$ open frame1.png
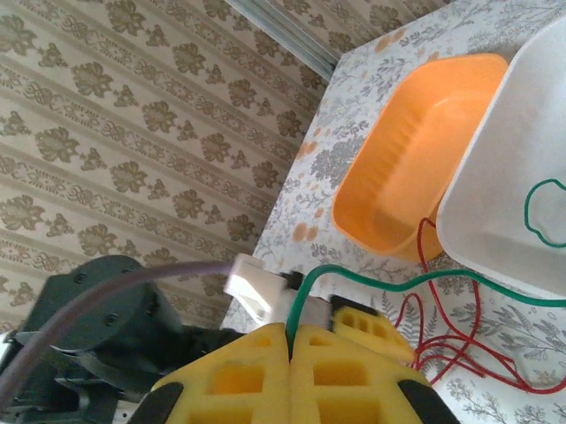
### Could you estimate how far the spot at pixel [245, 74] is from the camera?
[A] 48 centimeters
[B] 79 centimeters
[B] 79 centimeters

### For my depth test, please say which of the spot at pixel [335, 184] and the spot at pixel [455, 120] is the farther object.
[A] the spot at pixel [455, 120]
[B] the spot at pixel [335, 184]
[B] the spot at pixel [335, 184]

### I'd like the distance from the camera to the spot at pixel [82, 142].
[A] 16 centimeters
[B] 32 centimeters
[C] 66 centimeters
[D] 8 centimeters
[C] 66 centimeters

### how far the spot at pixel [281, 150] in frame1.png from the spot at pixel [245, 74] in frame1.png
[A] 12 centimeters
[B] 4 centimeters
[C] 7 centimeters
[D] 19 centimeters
[D] 19 centimeters

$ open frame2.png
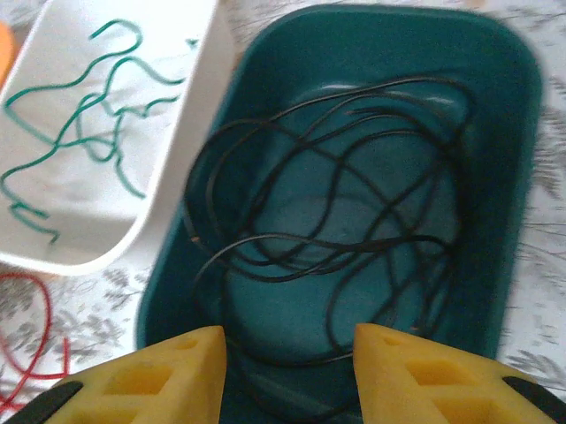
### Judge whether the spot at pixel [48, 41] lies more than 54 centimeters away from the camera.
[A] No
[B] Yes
[A] No

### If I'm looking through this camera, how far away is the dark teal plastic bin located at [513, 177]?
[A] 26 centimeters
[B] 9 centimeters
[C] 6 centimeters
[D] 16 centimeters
[D] 16 centimeters

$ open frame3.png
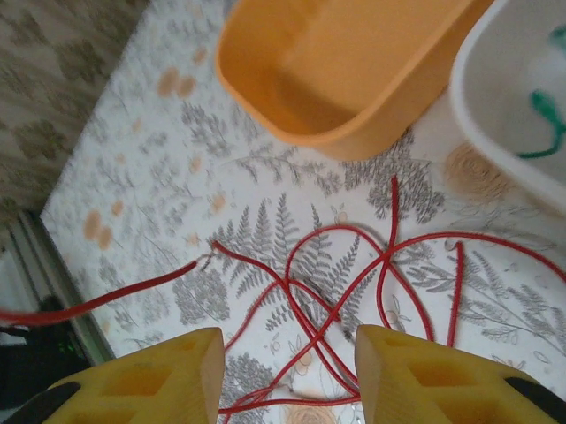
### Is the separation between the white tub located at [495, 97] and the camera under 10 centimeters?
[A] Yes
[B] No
[B] No

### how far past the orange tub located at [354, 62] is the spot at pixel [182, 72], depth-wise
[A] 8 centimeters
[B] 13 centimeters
[B] 13 centimeters

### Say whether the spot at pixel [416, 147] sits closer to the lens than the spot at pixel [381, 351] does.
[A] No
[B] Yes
[A] No

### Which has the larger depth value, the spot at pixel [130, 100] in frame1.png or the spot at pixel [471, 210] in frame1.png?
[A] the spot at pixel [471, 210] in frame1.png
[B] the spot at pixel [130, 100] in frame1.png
[B] the spot at pixel [130, 100] in frame1.png

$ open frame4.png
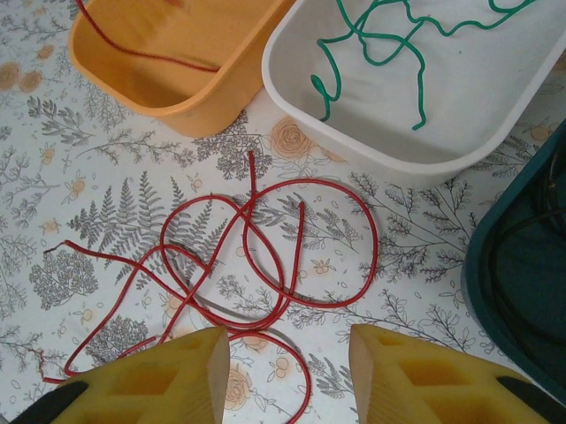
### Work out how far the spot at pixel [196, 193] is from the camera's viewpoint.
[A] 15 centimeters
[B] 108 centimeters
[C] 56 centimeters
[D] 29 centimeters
[D] 29 centimeters

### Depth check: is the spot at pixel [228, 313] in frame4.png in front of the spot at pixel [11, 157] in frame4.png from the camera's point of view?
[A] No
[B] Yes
[B] Yes

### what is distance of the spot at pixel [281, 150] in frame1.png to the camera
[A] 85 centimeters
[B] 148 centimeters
[A] 85 centimeters

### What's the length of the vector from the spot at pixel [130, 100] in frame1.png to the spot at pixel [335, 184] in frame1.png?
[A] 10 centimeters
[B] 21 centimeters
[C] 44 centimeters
[C] 44 centimeters

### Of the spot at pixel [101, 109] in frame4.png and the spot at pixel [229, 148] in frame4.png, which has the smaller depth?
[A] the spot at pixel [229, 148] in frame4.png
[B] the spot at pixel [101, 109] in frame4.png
[A] the spot at pixel [229, 148] in frame4.png

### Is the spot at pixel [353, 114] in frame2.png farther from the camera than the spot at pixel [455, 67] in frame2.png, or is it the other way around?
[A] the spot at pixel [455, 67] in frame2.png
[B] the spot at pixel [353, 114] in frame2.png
[B] the spot at pixel [353, 114] in frame2.png

